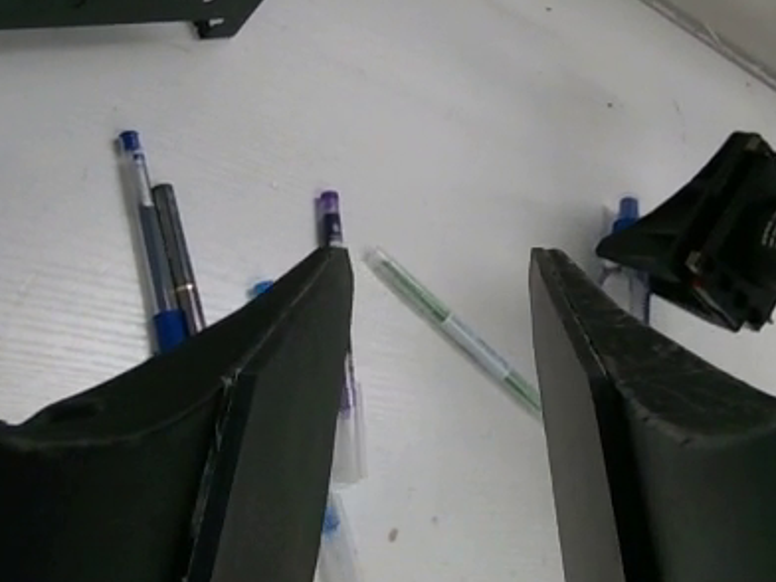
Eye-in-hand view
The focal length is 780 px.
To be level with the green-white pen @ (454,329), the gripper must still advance 0.117m.
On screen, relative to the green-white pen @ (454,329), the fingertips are higher.
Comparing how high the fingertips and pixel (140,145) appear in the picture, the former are lower.
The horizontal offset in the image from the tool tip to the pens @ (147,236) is 0.130m left.
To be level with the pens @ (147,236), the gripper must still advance 0.105m.
